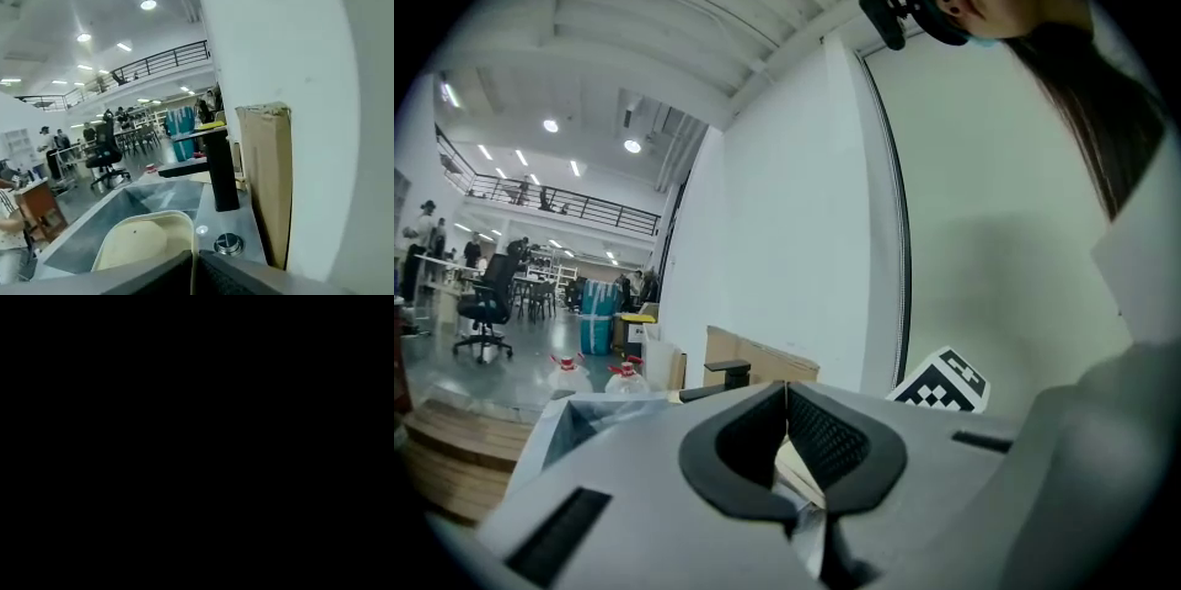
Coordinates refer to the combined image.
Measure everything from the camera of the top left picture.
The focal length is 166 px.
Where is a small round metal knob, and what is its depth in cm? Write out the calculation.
Location: (227, 242)
Opposite edges: (213, 244), (244, 244)
Apparent size = 244 - 213 = 31 px
Physical size ≈ 5.0 cm
Distance = focal length × physical size / apparent size = 166 × 5.0 / 31 = 26.8 cm
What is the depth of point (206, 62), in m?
5.558
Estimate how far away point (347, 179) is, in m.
0.081
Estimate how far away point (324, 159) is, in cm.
10.4
